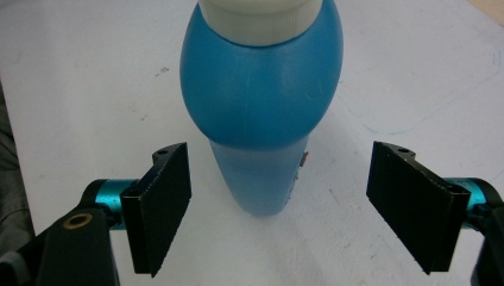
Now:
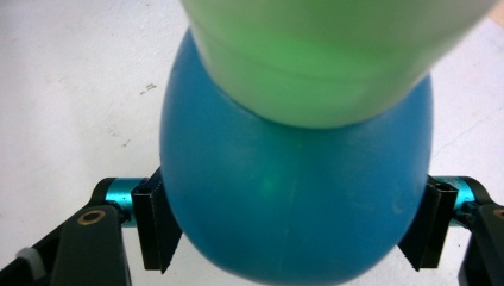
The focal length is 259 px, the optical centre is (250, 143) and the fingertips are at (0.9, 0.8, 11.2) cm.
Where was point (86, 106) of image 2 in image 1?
[109, 87]
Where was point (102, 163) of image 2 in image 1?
[125, 134]
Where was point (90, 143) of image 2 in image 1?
[114, 118]
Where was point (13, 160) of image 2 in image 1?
[50, 131]
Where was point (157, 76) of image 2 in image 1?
[169, 61]
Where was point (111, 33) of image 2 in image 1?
[129, 24]
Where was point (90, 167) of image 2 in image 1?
[115, 136]
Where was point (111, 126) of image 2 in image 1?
[131, 104]
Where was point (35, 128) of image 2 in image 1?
[66, 105]
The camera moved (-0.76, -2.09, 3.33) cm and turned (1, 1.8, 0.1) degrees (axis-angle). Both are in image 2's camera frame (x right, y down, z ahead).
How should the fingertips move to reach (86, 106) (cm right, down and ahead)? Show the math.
Match in image 1: (109, 87)
Lens distortion: small
Corrected for the turn = (109, 87) rotated by (-1, -1.8, -0.1) degrees = (99, 91)
Disparity in y = 91 - 106 = -15 px
Pixels from centre = 91 - 143 = -52 px
Depth = (focal length * move down - pixels from centre * move ahead) / disparity = (259 * (-2.09) - (-52) * 3.33) / (-15) = (-541.31 - (-173.16)) / (-15) = -368.15 / (-15) = 24.5 cm
Right of the camera ≈ -15.8 cm
Down from the camera ≈ -3.5 cm
Offset = (right, down, depth) - fingertips = (-15.8, -3.5, 24.5) - (0.9, 0.8, 11.2) = (-16.7, -4.3, 13.3) cm
Would the fingertips close on that exact spot? no
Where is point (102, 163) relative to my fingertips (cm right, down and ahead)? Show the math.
Match in image 1: (125, 134)
Lens distortion: small
Corrected for the turn = (125, 134) rotated by (-1, -1.8, -0.1) degrees = (115, 139)
Disparity in y = 139 - 163 = -24 px
Pixels from centre = 139 - 143 = -4 px
Depth = (focal length * move down - pixels from centre * move ahead) / disparity = (259 * (-2.09) - (-4) * 3.33) / (-24) = (-541.31 - (-13.32)) / (-24) = -527.99 / (-24) = 22.0 cm
Right of the camera = (x - centre x) * depth / focal length = (102 - 250) * 22.0 / 259 = -12.6 cm
Down from the camera = (y - centre y) * depth / focal length = (163 - 143) * 22.0 / 259 = 1.7 cm
Offset = (right, down, depth) - fingertips = (-12.6, 1.7, 22.0) - (0.9, 0.8, 11.2) = (-13.5, 0.9, 10.8) cm
Would the fingertips close on that exact spot? no
